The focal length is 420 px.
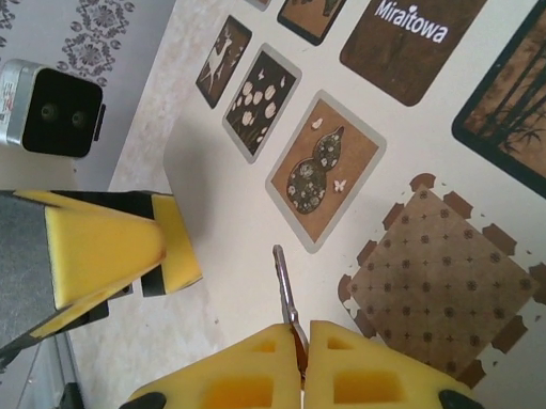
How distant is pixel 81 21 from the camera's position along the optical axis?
23.77 inches

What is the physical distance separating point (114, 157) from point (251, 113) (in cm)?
57.0

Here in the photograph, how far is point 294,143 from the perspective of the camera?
13.9 cm

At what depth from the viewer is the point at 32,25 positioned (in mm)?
576

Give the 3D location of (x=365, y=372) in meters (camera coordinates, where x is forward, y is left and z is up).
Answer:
(0.072, -0.016, -0.029)

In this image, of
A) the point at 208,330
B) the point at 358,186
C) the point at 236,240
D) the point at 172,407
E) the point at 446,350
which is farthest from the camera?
the point at 208,330

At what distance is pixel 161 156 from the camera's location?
1.565 ft

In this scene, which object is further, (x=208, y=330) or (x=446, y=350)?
(x=208, y=330)

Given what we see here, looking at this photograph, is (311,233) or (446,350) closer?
(446,350)

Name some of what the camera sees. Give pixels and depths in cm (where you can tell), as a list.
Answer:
- brown square (423, 22): 10.5 cm
- thin key (285, 281)
- box (429, 141): 9.6 cm

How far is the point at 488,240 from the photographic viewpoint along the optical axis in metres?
0.08

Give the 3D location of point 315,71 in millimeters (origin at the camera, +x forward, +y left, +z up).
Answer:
(138, -14, 44)

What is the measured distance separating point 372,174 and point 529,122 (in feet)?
0.13

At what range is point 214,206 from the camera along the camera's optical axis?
6.99 inches

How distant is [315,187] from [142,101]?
1.708 ft

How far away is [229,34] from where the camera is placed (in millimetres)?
200

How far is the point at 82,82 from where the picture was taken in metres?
0.22

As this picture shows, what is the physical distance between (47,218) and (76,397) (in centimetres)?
42.0
